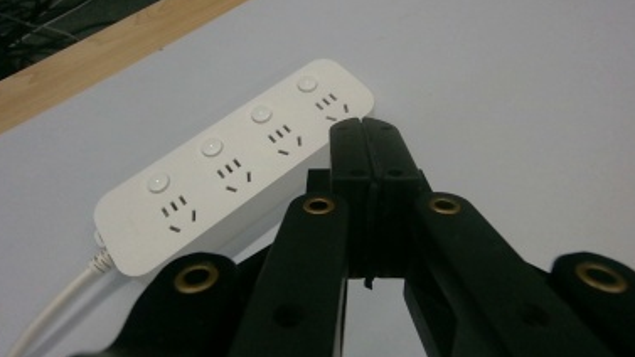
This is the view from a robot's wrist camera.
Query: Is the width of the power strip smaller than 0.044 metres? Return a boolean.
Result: false
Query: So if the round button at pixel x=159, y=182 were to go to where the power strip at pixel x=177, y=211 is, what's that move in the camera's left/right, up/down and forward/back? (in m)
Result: 0.016 metres to the right, 0.018 metres down and 0.009 metres back
